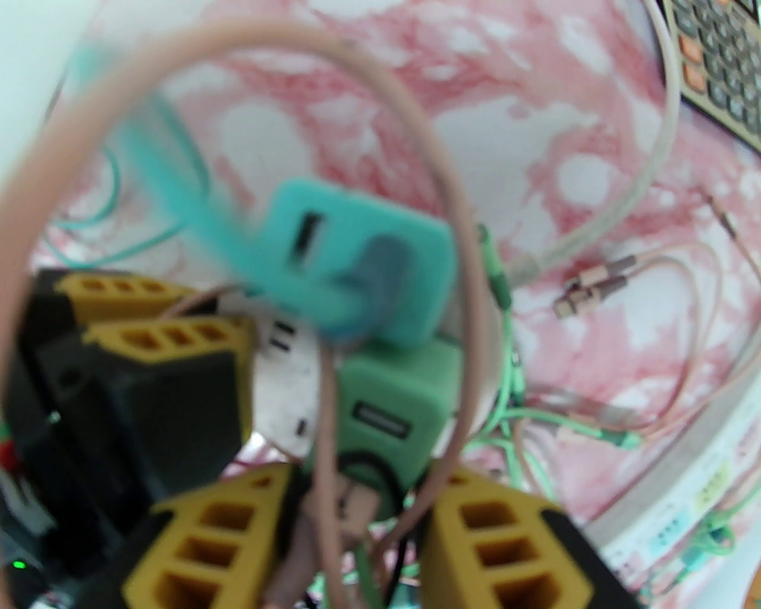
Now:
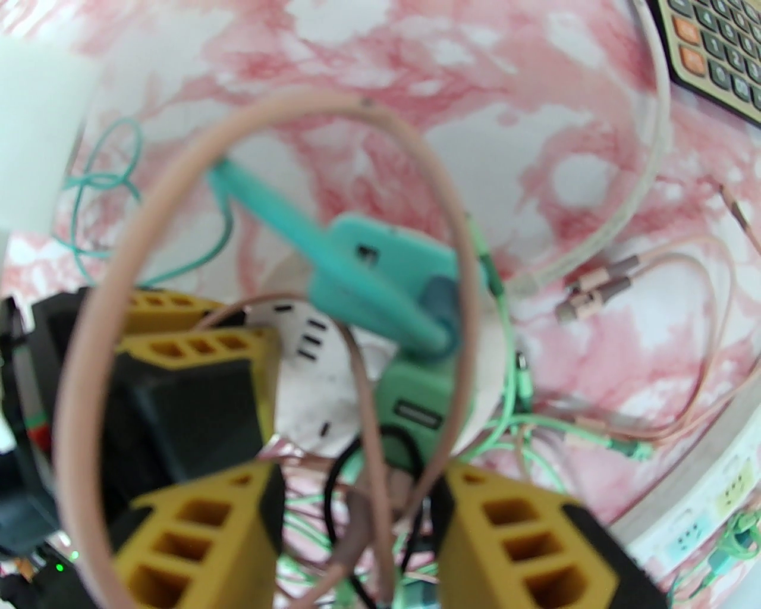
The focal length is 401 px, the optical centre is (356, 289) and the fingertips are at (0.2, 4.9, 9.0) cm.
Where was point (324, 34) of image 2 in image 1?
[338, 8]
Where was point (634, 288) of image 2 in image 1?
[629, 287]
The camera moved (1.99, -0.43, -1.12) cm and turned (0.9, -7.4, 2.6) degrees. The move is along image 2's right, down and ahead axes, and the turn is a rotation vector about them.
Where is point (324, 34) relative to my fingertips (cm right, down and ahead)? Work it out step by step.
Match in image 1: (338, 8)
Lens distortion: small
With the camera's turn undone = (338, 8) rotated by (-0.9, 7.4, -2.6) degrees = (377, 17)
Disparity in x = 377 - 324 = 53 px
Pixels from centre = 377 - 356 = 21 px
Depth = (focal length × move right - pixels from centre × move ahead) / disparity = (401 × 1.99 - 21 × (-1.12)) / 53 = (797.99 - (-23.52)) / 53 = 821.51 / 53 = 15.5 cm
Right of the camera ≈ -1.5 cm
Down from the camera ≈ -11.8 cm
Offset = (right, down, depth) - fingertips = (-1.5, -11.8, 15.5) - (0.2, 4.9, 9.0) = (-1.7, -16.7, 6.5) cm
Is that point where the fingertips would close? no
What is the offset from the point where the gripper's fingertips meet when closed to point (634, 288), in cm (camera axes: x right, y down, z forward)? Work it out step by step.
Match in image 1: (629, 287)
Lens distortion: small
With the camera's turn undone = (629, 287) rotated by (-0.9, 7.4, -2.6) degrees = (712, 278)
Disparity in x = 712 - 634 = 78 px
Pixels from centre = 712 - 356 = 356 px
Depth = (focal length × move right - pixels from centre × move ahead) / disparity = (401 × 1.99 - 356 × (-1.12)) / 78 = (797.99 - (-398.72)) / 78 = 1196.71 / 78 = 15.3 cm
Right of the camera ≈ 13.2 cm
Down from the camera ≈ 0.0 cm
Offset = (right, down, depth) - fingertips = (13.2, 0.0, 15.3) - (0.2, 4.9, 9.0) = (13.0, -4.9, 6.3) cm
Is that point where the fingertips would close? no
